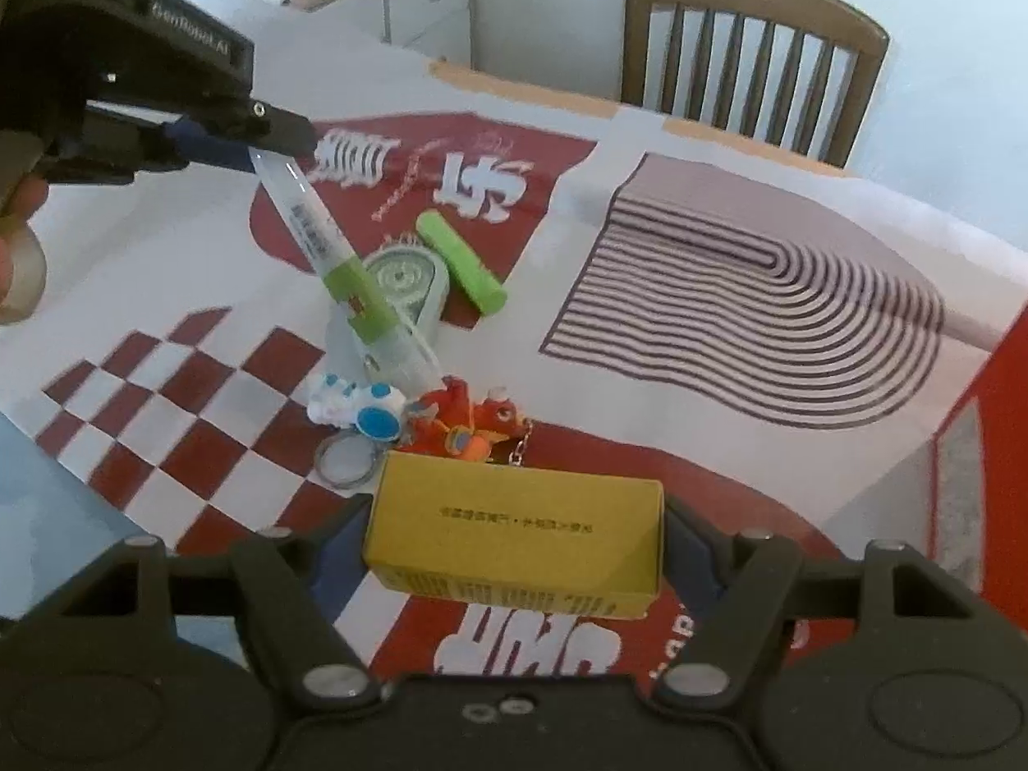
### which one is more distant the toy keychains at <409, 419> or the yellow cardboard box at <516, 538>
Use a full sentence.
Given the toy keychains at <409, 419> and the yellow cardboard box at <516, 538>, the farther one from the lens is the toy keychains.

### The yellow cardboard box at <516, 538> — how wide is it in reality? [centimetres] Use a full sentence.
Side to side, the width of the yellow cardboard box at <516, 538> is about 2.9 cm.

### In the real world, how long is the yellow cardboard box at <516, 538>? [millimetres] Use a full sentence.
At full length, the yellow cardboard box at <516, 538> measures close to 59 mm.

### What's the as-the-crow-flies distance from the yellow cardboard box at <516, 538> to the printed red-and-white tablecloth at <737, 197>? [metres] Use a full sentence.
The yellow cardboard box at <516, 538> and the printed red-and-white tablecloth at <737, 197> are 0.341 m apart.

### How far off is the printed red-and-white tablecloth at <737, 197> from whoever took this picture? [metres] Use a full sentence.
Along the camera's viewing axis, the printed red-and-white tablecloth at <737, 197> is 0.386 m out.

